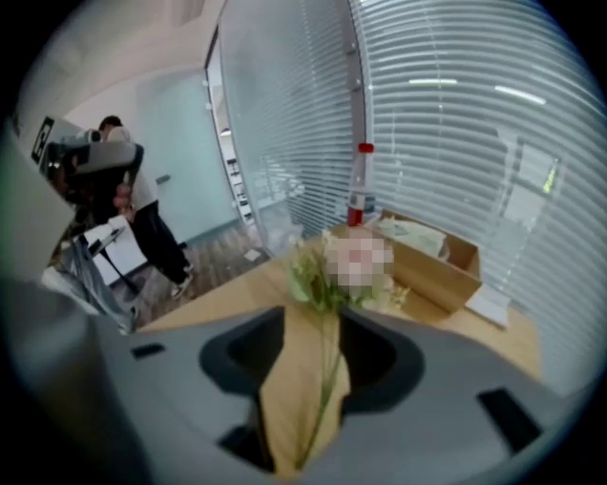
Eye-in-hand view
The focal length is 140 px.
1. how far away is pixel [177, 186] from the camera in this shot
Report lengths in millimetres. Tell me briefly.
Measured from the camera, pixel [177, 186] is 1465 mm away.
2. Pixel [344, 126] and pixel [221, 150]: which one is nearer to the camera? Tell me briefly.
From the camera's viewpoint, the closer of pixel [344, 126] and pixel [221, 150] is pixel [344, 126].
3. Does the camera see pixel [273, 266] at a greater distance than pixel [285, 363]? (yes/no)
yes
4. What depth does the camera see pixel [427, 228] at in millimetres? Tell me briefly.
The z-distance from the camera to pixel [427, 228] is 216 mm.
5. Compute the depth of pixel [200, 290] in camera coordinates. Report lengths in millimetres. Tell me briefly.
The estimated depth of pixel [200, 290] from the camera is 1228 mm.
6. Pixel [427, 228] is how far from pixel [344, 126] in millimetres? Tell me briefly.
The distance from pixel [344, 126] to pixel [427, 228] is 314 mm.
